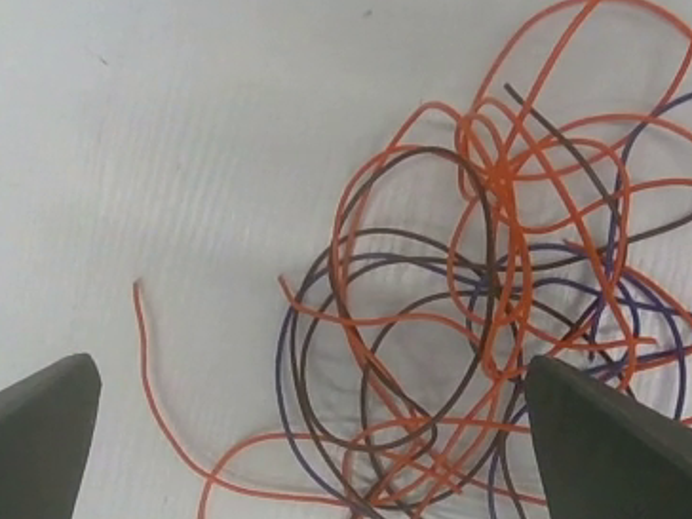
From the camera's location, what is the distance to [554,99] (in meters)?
0.251

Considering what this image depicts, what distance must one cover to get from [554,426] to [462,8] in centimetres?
16.7

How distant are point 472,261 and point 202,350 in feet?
0.333

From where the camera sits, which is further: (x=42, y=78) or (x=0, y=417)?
(x=42, y=78)

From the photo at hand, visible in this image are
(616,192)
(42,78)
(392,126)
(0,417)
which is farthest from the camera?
(42,78)

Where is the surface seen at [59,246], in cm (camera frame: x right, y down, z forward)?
(-10.9, -0.5, 27.7)

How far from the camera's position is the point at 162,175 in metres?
0.271

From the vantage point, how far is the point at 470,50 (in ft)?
0.839

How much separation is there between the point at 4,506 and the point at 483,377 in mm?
176

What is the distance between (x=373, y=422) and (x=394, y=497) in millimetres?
26

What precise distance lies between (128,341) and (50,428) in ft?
0.500

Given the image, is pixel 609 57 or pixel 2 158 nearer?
pixel 609 57

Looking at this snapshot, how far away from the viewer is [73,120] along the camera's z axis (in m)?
0.277

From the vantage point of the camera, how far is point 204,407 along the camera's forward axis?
0.267 m

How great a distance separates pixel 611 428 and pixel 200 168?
0.193m

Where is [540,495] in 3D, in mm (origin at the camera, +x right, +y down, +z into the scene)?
(66, 80, 249)

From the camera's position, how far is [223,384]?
0.874ft

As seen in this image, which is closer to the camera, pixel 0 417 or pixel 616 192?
pixel 0 417

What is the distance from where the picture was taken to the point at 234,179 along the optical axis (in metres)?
0.267

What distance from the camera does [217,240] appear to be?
0.878 ft

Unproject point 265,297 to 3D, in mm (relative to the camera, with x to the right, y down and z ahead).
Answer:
(-29, 14, 265)

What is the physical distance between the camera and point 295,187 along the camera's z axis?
264 millimetres

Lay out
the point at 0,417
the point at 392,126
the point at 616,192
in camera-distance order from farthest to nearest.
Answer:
the point at 392,126
the point at 616,192
the point at 0,417
